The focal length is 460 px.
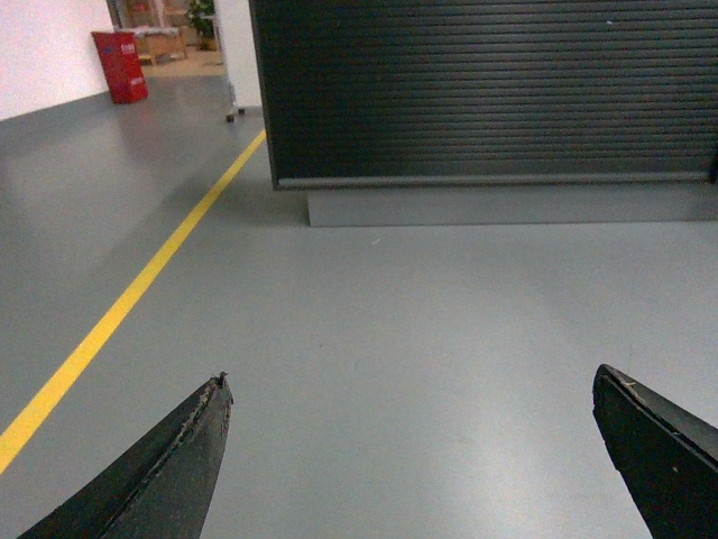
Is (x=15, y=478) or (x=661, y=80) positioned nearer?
(x=15, y=478)

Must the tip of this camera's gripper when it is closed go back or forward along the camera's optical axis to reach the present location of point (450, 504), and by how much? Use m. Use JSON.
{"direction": "forward", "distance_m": 0.589}

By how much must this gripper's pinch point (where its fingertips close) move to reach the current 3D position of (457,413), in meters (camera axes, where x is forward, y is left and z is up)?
(0.740, -0.152, -0.231)

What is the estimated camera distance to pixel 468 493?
27.76 inches

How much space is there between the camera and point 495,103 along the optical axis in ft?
4.17

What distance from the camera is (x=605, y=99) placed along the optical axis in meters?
1.26

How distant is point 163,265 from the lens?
132.5 cm

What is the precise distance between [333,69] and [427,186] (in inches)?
17.19

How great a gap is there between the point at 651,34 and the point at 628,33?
0.195 feet

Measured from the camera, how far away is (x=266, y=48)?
1214 mm

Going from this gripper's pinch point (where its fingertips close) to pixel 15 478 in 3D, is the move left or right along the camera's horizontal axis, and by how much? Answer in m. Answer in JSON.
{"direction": "left", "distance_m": 0.594}

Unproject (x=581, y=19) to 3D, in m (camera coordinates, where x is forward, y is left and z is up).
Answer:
(1.162, -0.546, 0.671)

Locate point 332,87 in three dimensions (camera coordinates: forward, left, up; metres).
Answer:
(1.256, 0.107, 0.534)

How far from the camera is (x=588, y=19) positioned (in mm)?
1162

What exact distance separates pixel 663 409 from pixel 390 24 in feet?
4.24

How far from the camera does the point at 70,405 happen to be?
868mm

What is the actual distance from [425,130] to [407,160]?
0.325 feet

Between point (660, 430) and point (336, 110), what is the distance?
1.32 meters

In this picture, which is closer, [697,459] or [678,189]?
[697,459]

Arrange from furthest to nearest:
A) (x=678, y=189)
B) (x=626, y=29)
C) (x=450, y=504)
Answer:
(x=678, y=189) → (x=626, y=29) → (x=450, y=504)

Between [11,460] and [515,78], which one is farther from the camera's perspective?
[515,78]

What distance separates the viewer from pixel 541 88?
124.7 centimetres

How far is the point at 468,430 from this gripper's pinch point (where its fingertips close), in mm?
768

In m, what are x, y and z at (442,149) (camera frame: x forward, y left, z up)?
(1.338, -0.213, 0.381)

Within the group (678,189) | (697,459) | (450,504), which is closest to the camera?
(697,459)

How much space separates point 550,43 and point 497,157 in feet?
1.06

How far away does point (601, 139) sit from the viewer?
1.32m
